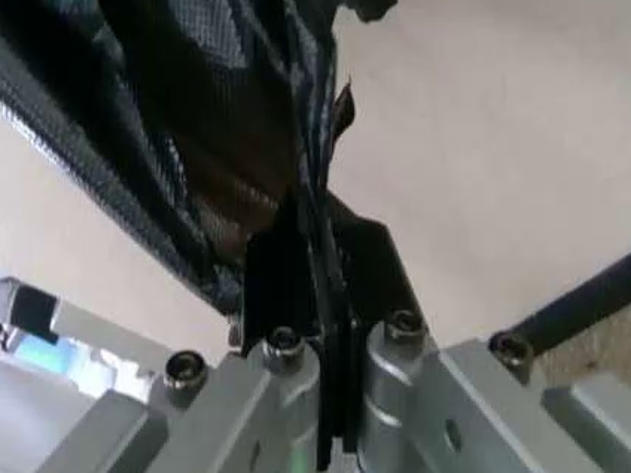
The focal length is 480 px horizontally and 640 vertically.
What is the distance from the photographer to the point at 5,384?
0.968 m

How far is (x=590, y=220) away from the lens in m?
0.463

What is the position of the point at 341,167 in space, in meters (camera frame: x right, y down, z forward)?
(0.021, -0.046, 0.430)

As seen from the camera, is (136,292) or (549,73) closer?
(549,73)

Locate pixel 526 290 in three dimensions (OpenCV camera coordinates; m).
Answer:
(0.216, 0.041, 0.532)

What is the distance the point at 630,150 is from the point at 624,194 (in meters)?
0.040

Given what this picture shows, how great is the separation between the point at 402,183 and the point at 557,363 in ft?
0.887

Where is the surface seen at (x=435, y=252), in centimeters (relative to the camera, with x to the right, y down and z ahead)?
(11.7, 1.1, 49.9)

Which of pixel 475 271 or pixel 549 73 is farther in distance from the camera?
pixel 475 271

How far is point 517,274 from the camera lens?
1.691 ft

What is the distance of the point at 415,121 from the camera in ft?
1.301

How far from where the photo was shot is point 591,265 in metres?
0.500

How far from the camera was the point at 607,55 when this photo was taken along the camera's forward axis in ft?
1.168

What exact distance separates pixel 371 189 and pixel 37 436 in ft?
2.949

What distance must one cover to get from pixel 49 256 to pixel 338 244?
513 millimetres

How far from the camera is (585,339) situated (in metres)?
0.554

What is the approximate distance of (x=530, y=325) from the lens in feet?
1.852

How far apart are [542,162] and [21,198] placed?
1.640ft

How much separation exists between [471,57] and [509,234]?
0.167 meters

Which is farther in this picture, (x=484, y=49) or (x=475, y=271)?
(x=475, y=271)

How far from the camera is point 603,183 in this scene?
0.432 metres
